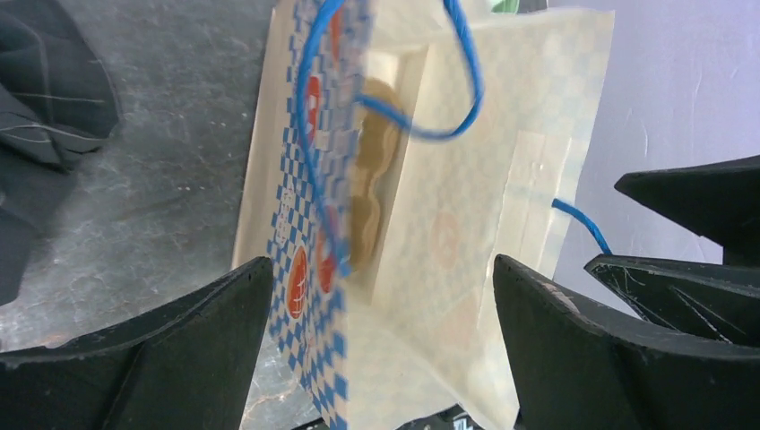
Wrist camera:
Exercise: find the lateral displacement from the fingertips to the dark grey cloth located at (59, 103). (in centimeters) Number only. Use signs: + is right.
-26.2
In the direction the fingers point, how far is the dark grey cloth ahead of the jaws? (in centimeters) Number only.
19.0
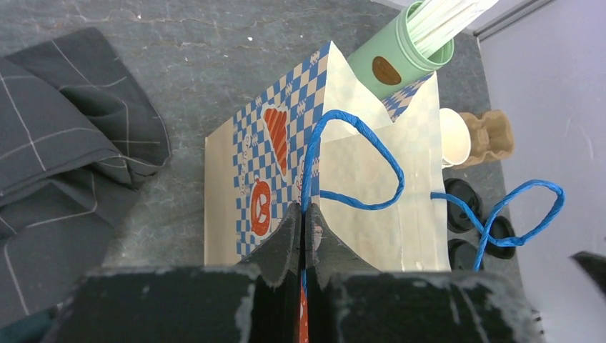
Exercise: find the lateral displacement from the fingertips to the blue-checked paper bag located at (255, 146). (in centimeters) Number only. Count right as positive.
-4.0
In the direction the fingers point, how far is the blue-checked paper bag located at (255, 146) ahead of the jaws? (in centimeters) Number only.
9.4
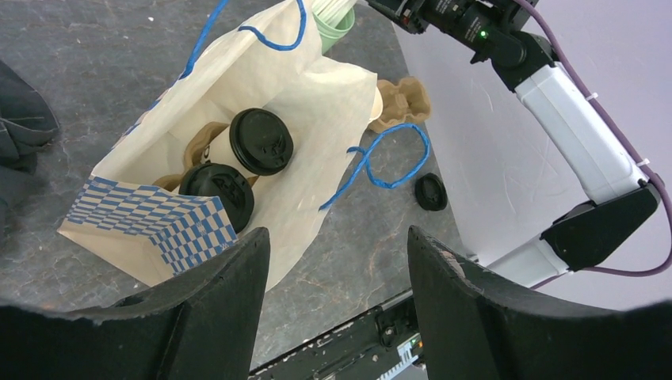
Exercise: find the lateral displacement from the fingertips to the dark grey cloth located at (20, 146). (in centimeters) Number only. Count right as positive.
-31.6
In the direction the fingers point, how far is the blue-and-white checked paper bag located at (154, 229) ahead of the jaws? (in centimeters) Number only.
9.9
